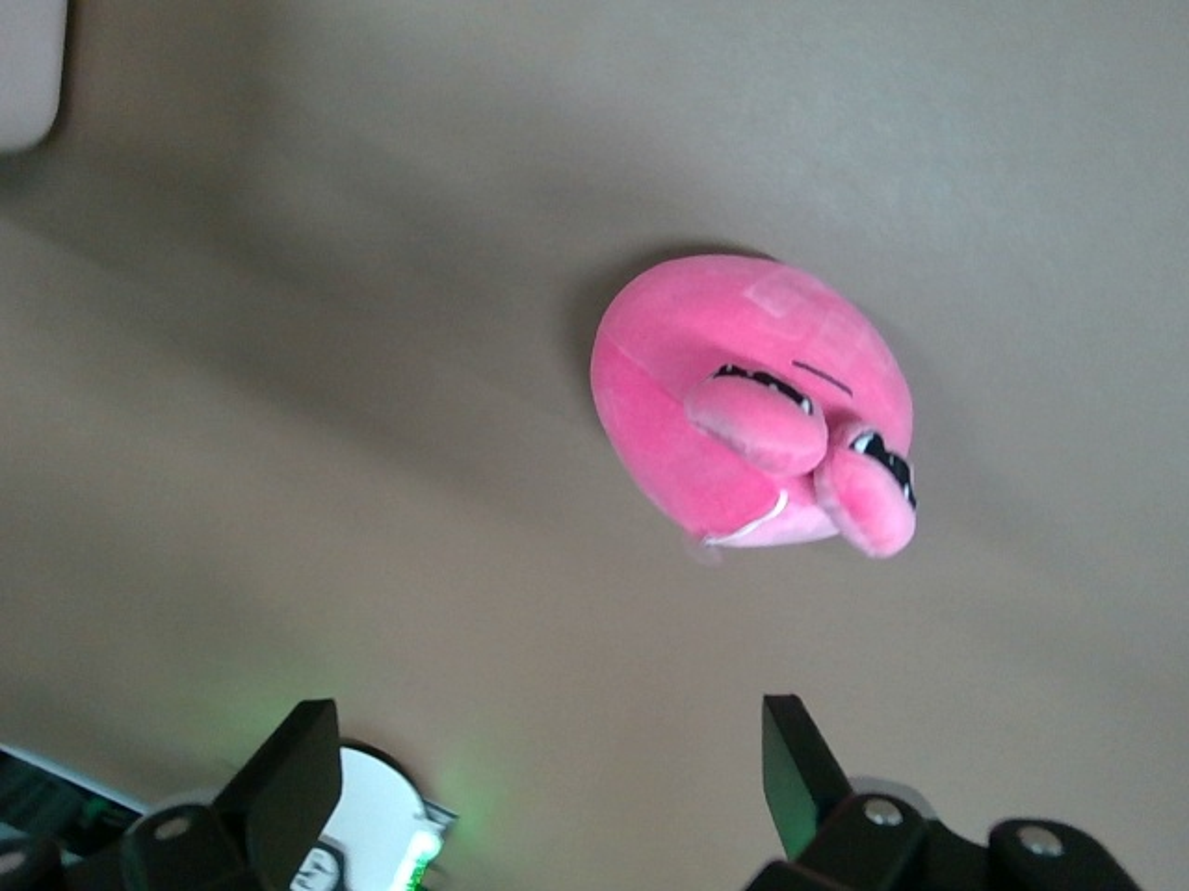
depth from camera for the plush blob at pixel (x=753, y=403)
[cm]

28.9

Let me know whether the plush blob at pixel (x=753, y=403) exceeds 7 cm in width. (yes/no)

Yes.

